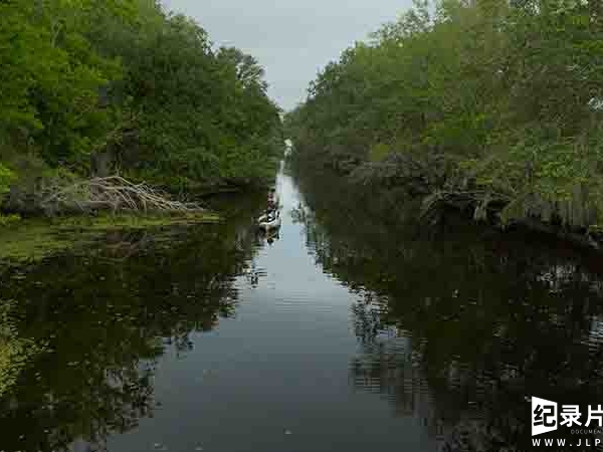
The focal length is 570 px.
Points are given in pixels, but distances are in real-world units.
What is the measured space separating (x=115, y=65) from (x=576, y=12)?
2385 cm

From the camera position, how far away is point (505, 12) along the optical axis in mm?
20688

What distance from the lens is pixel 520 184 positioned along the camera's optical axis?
28823 millimetres

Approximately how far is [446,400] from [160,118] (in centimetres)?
2918

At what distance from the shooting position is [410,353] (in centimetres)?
1577

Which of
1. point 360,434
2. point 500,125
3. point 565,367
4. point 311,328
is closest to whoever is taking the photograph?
point 360,434

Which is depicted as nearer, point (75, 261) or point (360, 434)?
point (360, 434)

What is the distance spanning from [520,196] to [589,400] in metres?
15.6

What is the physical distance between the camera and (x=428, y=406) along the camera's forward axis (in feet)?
41.7

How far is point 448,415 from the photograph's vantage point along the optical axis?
486 inches

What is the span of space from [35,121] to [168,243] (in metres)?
9.02

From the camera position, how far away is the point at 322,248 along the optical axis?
30950 millimetres

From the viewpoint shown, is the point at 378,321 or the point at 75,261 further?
the point at 75,261

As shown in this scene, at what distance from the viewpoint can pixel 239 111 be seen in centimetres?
4420

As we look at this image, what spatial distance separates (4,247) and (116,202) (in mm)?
8186

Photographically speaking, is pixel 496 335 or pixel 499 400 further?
pixel 496 335

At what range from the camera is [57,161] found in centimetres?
3133

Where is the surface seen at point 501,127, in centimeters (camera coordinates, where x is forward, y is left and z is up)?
(2262, -773, 383)

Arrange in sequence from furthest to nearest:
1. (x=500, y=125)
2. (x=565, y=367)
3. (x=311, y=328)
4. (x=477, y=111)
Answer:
(x=477, y=111) → (x=500, y=125) → (x=311, y=328) → (x=565, y=367)

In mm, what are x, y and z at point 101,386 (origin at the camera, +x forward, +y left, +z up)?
(12756, 4562, -3649)

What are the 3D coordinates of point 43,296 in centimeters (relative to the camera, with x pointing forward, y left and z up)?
(1843, 852, -234)

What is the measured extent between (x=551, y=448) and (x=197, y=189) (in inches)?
1707

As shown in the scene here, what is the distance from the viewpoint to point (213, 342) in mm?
16128
